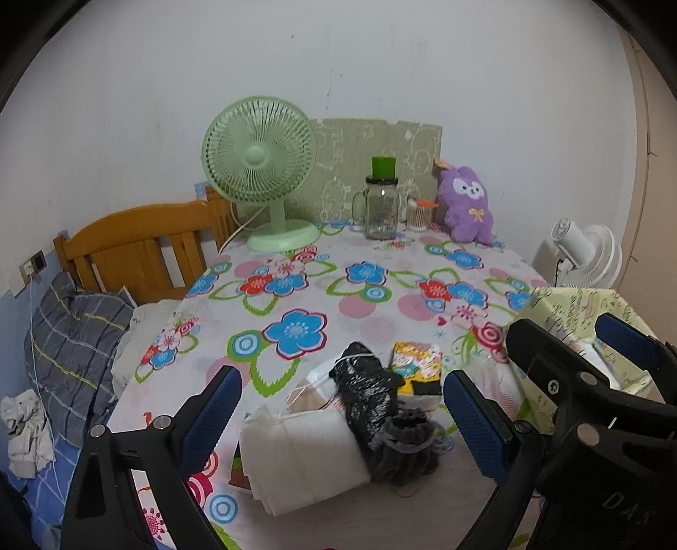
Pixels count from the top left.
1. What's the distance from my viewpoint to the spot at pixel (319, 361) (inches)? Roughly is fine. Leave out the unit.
11
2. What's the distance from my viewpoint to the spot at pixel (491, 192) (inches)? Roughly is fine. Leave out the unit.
25
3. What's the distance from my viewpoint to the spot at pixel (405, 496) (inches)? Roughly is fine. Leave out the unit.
6
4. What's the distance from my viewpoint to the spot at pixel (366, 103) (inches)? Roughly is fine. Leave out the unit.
20
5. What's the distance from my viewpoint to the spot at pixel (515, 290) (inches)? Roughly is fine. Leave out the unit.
15
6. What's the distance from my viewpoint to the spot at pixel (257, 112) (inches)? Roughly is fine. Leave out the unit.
14
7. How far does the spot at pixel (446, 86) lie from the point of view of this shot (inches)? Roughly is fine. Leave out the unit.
19
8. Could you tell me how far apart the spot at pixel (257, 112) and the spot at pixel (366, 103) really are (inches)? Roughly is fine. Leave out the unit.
12
